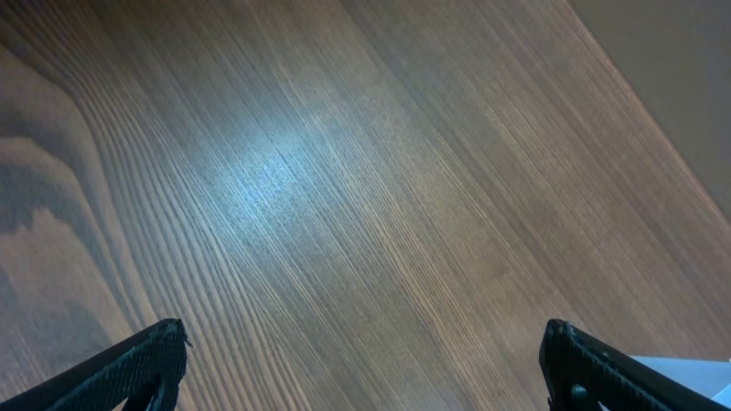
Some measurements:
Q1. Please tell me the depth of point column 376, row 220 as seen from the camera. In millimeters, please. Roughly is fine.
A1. 353 millimetres or so.

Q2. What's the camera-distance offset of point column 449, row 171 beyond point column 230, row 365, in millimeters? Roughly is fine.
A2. Estimated 80 millimetres.

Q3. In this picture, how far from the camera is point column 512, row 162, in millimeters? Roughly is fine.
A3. Point column 512, row 162 sits about 397 millimetres away.

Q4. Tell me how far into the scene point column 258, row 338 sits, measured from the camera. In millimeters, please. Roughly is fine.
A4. Roughly 310 millimetres.

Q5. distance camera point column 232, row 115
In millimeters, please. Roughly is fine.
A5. Somewhere near 352 millimetres.

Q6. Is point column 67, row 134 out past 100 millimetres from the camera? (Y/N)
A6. Y

